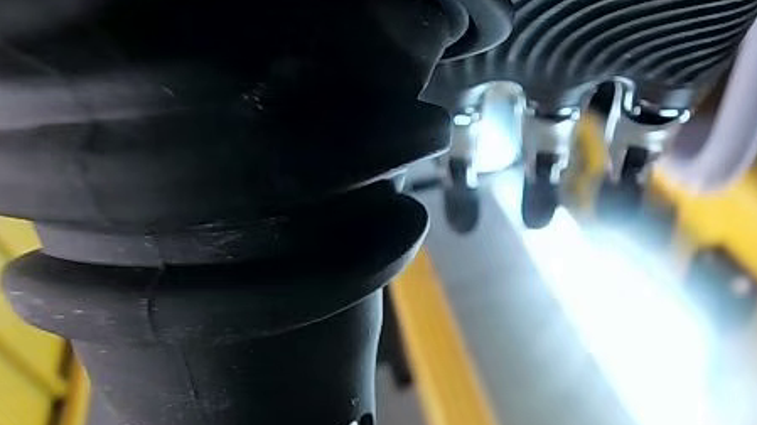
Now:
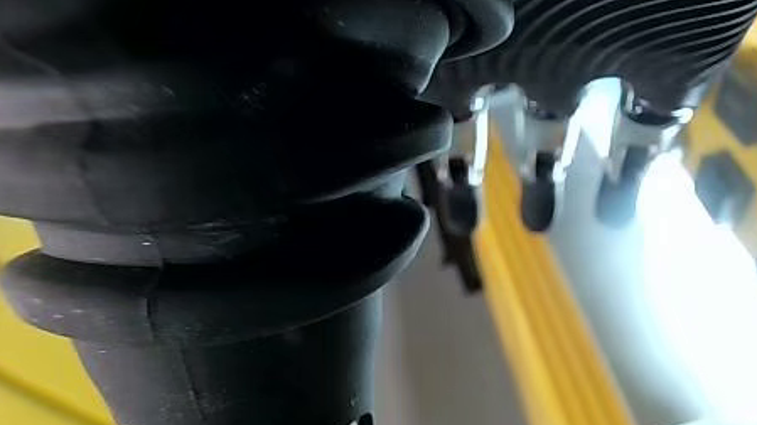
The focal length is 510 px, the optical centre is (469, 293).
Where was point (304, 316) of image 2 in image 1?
on the gripper
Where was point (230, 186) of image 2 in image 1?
on the gripper
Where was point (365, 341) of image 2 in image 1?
on the gripper
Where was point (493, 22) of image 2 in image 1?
on the gripper
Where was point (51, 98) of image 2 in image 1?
on the gripper
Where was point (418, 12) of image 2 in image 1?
on the gripper
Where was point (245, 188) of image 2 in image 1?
on the gripper
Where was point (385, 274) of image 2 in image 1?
on the gripper
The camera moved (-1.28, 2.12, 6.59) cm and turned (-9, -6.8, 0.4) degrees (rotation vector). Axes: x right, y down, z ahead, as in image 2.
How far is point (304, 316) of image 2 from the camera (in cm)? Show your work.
Match in image 1: it moves with the camera, so can't triangulate
Estimated depth: about 6.2 cm
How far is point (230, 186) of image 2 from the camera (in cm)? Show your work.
Match in image 1: it moves with the camera, so can't triangulate
Estimated depth: about 5.0 cm
